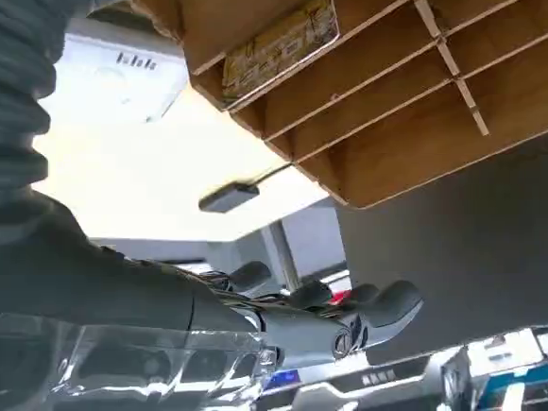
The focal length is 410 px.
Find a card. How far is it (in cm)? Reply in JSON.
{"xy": [282, 44], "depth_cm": 16.0}
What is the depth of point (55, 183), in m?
0.366
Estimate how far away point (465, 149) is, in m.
0.252
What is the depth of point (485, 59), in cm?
20.1
